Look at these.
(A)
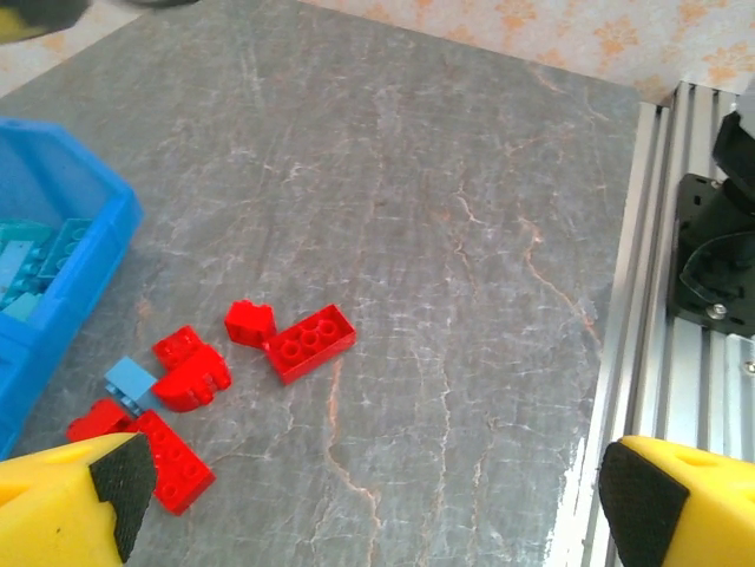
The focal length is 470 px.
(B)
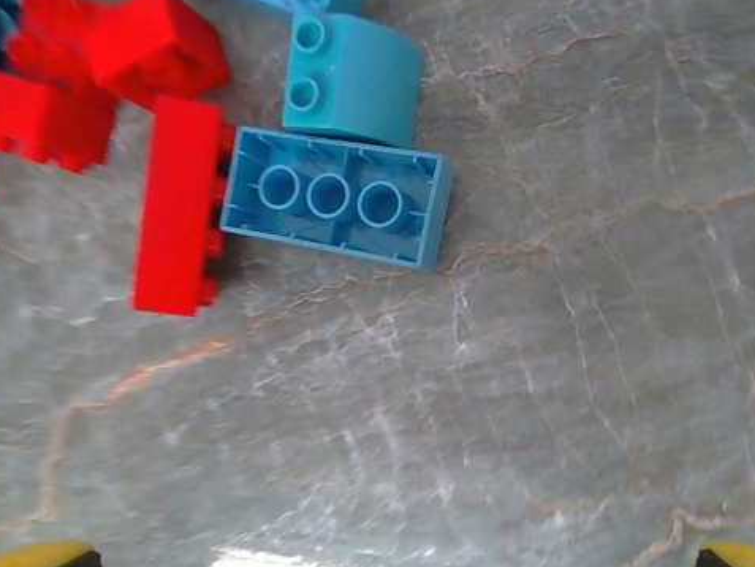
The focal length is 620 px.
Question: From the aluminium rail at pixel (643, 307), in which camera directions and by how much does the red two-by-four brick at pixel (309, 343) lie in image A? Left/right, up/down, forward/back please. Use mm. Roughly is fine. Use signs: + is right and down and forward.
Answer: [-288, 24, -55]

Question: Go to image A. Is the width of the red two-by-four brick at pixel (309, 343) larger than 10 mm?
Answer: yes

